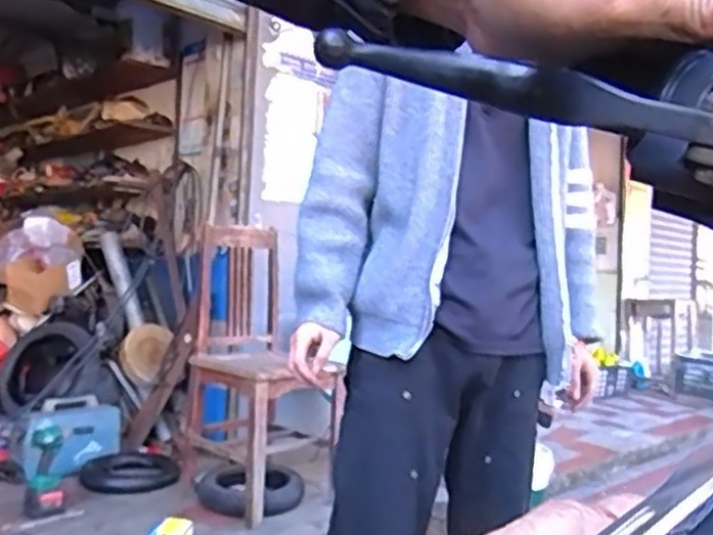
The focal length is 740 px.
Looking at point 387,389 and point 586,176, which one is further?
point 586,176

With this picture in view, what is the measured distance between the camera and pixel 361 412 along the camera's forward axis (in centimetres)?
117.2

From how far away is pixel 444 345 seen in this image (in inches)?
45.95

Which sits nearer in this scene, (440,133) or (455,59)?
(455,59)

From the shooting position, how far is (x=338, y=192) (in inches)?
47.99

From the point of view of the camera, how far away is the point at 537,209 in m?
1.261

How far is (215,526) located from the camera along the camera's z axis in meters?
2.598

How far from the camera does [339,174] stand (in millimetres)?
1224

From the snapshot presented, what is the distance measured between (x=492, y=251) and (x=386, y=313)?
0.206 meters

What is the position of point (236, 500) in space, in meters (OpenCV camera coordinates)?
(-0.425, 0.850, 2.769)

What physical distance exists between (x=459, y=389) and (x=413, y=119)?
1.445ft

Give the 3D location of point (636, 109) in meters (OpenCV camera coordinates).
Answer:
(0.098, -0.055, 0.248)

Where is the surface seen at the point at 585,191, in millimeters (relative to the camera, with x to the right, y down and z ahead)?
(425, -140, 1326)

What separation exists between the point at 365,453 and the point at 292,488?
178.6 centimetres

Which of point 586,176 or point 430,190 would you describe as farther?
point 586,176

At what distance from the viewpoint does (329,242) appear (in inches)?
47.69

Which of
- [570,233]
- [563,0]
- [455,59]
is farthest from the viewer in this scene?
[570,233]

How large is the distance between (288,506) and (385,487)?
1762 millimetres

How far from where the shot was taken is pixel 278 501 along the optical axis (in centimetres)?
274.8

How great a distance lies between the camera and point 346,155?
123.5 centimetres

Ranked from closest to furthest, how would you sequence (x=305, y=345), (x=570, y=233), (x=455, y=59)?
(x=455, y=59), (x=305, y=345), (x=570, y=233)

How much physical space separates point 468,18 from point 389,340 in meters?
0.876

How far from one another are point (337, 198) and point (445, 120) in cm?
21.9
